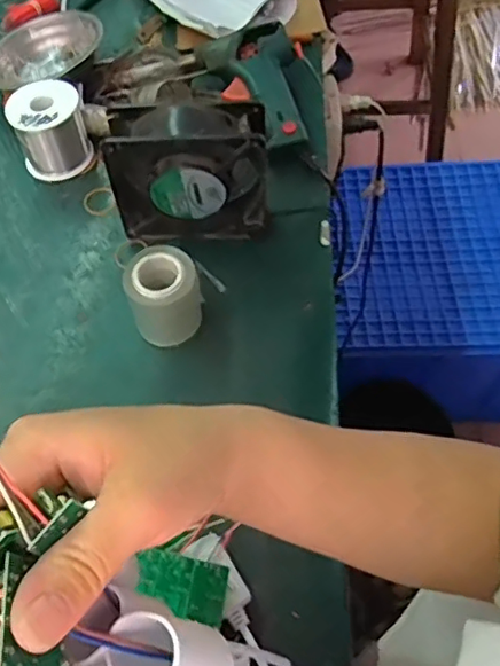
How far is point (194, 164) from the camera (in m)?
0.489
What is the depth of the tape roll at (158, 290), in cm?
48.9
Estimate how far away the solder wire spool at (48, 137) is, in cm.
60.5
